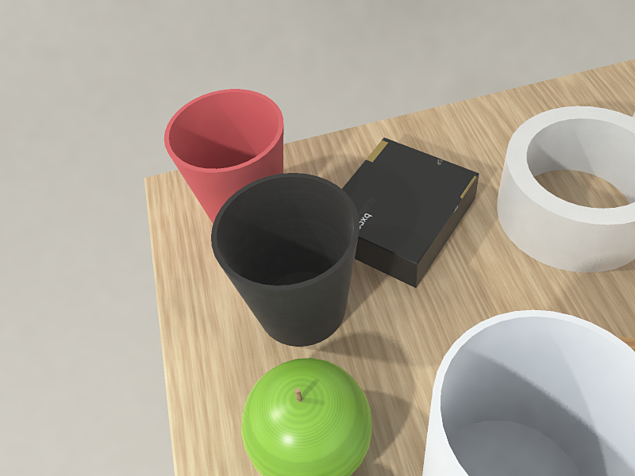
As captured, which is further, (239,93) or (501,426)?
(239,93)

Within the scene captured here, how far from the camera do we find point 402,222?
1.298ft

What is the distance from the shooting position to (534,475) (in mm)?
318

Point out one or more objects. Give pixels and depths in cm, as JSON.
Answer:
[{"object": "box", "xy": [407, 208], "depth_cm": 40.2}, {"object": "cup", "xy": [290, 250], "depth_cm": 39.4}]

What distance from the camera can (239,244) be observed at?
1.188ft

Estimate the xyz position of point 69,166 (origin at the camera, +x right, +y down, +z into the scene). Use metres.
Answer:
(-0.575, -0.165, 1.458)

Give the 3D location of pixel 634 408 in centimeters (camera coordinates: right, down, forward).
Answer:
(12.4, 6.7, 24.7)

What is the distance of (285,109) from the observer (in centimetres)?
150.9

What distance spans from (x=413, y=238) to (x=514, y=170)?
74 mm

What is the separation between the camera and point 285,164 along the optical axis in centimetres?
47.4

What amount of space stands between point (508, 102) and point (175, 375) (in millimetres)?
322

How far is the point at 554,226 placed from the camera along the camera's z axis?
14.57 inches

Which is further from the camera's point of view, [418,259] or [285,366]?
[418,259]

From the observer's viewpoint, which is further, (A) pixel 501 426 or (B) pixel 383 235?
(B) pixel 383 235

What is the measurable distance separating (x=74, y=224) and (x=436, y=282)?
1.124 metres

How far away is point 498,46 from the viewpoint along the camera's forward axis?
1.579 meters

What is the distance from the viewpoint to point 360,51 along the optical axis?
1.618m

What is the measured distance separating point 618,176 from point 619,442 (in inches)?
8.54
